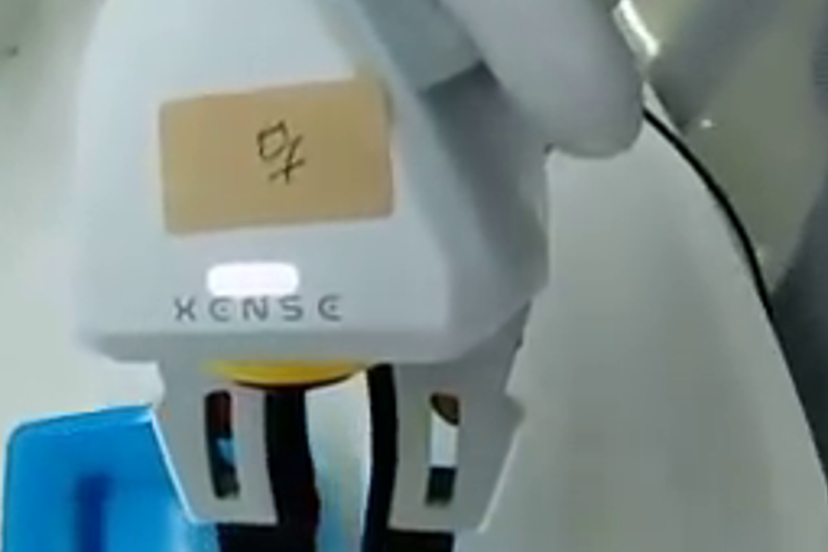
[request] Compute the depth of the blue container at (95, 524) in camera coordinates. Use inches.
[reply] It's roughly 11.9 in from the lens.
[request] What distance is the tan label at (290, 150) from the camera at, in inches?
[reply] Roughly 2.8 in.
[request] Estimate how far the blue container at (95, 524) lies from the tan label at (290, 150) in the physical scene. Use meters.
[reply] Somewhere around 0.272 m.
